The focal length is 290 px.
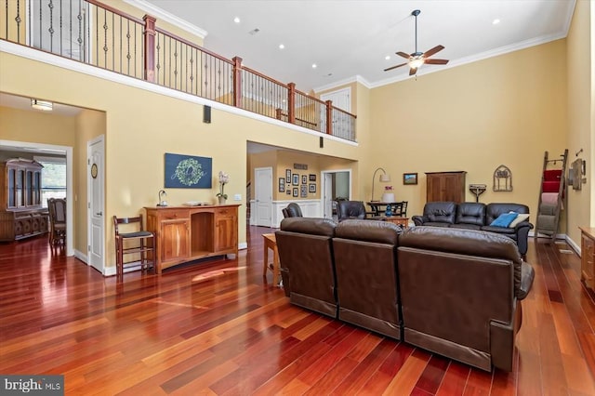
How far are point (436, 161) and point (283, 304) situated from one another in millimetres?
7229

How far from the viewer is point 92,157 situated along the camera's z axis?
4.69 meters

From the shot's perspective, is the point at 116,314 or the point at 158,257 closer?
the point at 116,314

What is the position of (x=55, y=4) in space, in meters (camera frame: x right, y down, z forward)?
(-4.47, -3.57, 5.28)

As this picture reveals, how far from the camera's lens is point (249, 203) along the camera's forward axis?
10734 millimetres

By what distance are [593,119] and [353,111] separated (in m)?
5.93

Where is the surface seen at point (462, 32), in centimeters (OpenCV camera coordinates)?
(385, -387, 668)

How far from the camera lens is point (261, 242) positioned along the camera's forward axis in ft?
22.5

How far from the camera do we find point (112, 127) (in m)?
4.08

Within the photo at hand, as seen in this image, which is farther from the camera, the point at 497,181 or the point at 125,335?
the point at 497,181

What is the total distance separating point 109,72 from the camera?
3.99 metres

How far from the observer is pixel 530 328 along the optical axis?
2.51 metres

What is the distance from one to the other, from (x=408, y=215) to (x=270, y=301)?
6.84 m

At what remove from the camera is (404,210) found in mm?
8836

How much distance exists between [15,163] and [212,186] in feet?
19.5

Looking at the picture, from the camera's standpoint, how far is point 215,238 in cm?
495

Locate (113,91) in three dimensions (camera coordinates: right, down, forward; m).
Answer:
(-2.60, -1.51, 4.06)

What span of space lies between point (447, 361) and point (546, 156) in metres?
7.22

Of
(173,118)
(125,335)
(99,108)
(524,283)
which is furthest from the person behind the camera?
(173,118)

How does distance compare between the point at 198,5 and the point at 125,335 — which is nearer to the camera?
the point at 125,335

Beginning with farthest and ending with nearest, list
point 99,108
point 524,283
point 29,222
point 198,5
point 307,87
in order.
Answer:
point 307,87, point 29,222, point 198,5, point 99,108, point 524,283

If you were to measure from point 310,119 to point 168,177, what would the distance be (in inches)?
257

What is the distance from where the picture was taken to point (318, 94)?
10.4 meters
